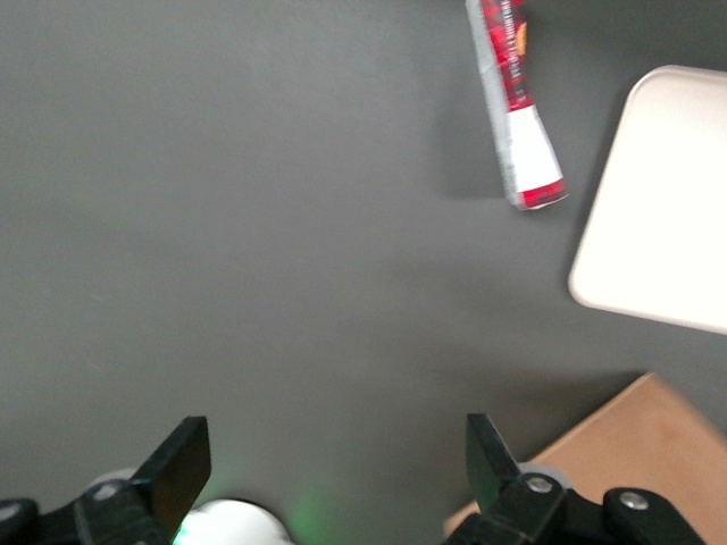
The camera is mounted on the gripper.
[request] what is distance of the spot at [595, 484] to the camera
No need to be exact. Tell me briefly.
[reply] It's about 0.49 metres away.
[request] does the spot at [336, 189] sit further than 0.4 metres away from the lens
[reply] Yes
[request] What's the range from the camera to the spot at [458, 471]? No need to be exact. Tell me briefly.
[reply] It's roughly 0.63 metres from the lens.
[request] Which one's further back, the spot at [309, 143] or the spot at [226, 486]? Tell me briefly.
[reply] The spot at [226, 486] is the more distant one.
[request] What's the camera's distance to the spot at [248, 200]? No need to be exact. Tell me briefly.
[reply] About 0.55 metres from the camera.
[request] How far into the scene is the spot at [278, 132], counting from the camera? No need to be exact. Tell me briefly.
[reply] Roughly 0.52 metres.
